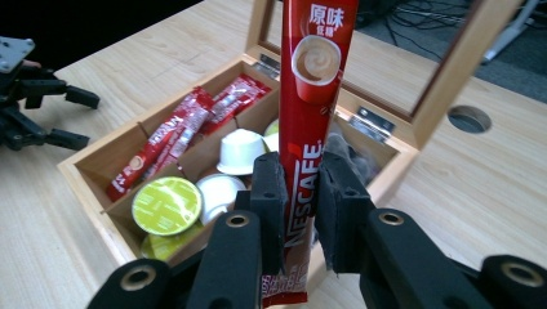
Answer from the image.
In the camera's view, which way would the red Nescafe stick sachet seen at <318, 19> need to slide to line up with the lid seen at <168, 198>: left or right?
left

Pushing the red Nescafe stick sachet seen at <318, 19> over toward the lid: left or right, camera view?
left

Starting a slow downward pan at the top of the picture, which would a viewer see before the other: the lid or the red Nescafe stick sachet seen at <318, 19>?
the red Nescafe stick sachet

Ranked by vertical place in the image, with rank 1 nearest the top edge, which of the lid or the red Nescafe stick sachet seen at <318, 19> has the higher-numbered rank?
the lid

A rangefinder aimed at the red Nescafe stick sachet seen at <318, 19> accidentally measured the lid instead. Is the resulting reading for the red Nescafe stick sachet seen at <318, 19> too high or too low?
too high

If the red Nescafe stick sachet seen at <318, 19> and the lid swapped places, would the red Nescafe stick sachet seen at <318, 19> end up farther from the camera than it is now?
yes

